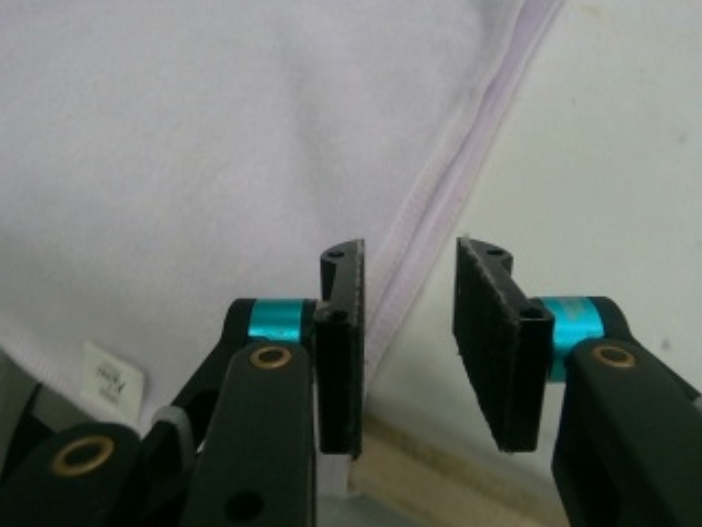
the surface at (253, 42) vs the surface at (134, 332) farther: the surface at (253, 42)
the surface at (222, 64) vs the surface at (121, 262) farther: the surface at (222, 64)
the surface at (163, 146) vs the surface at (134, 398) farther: the surface at (163, 146)
